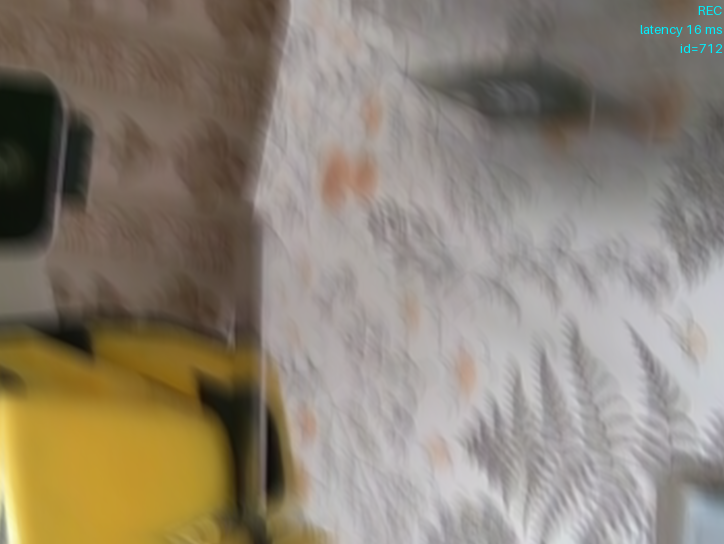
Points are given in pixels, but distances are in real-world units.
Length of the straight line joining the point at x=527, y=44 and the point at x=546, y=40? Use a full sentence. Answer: The straight-line distance between the point at x=527, y=44 and the point at x=546, y=40 is 1.3 cm.
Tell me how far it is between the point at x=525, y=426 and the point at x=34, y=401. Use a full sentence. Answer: The point at x=34, y=401 lies at a distance from the point at x=525, y=426 of about 26.9 cm.
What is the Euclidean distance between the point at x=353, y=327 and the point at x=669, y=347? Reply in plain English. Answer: Straight-line distance, the point at x=353, y=327 to the point at x=669, y=347: 22.4 cm.
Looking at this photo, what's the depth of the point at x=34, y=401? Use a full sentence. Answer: The distance between the lens and the point at x=34, y=401 is 12.0 cm.
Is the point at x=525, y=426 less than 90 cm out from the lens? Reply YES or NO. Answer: YES
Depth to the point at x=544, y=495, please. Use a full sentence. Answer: The point at x=544, y=495 sits 34.2 cm from the camera.
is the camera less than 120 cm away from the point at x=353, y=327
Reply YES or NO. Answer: YES
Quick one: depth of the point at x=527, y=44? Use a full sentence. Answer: The camera sees the point at x=527, y=44 at a depth of 38.5 cm.
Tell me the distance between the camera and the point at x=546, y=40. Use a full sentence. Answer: The point at x=546, y=40 sits 37.4 cm from the camera.
